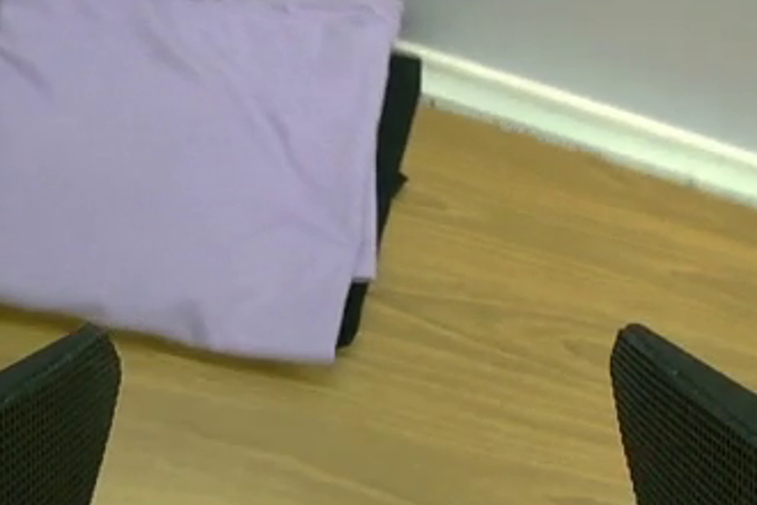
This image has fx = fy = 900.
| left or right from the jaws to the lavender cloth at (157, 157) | left |
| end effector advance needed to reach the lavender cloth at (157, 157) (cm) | 26 |
